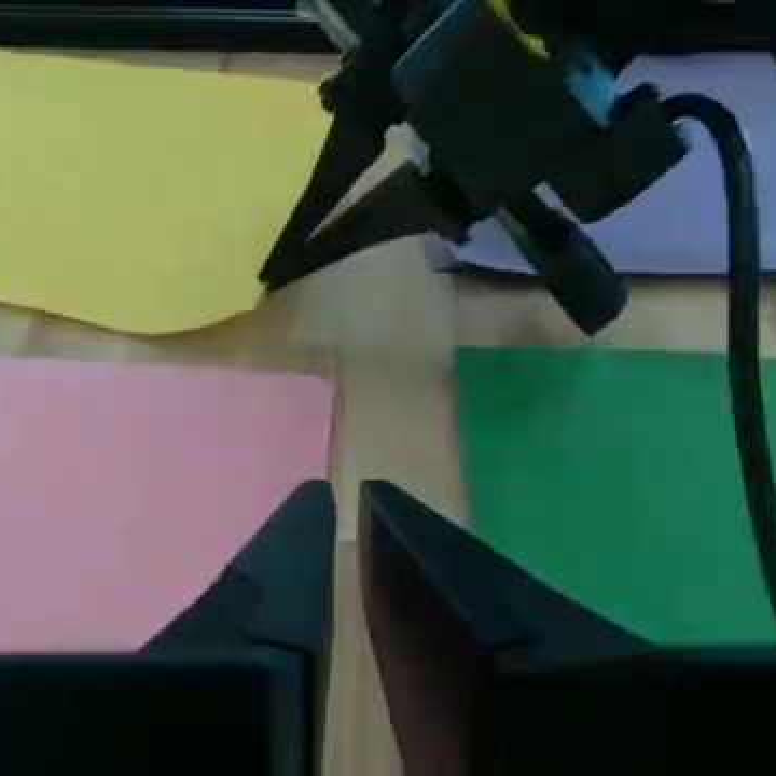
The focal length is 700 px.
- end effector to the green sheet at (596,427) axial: 135mm
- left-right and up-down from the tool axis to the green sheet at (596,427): right 99mm and down 41mm
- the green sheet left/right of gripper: right
